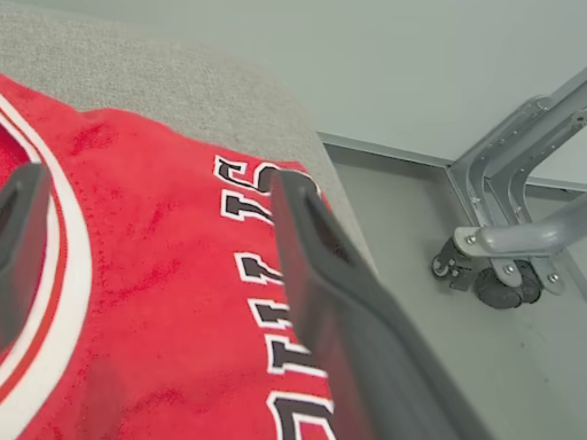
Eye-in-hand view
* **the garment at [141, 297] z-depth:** 190 millimeters
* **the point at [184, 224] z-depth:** 215 millimeters
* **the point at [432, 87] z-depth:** 835 millimeters
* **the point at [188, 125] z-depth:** 291 millimeters
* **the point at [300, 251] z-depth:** 91 millimeters
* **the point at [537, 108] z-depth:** 856 millimeters
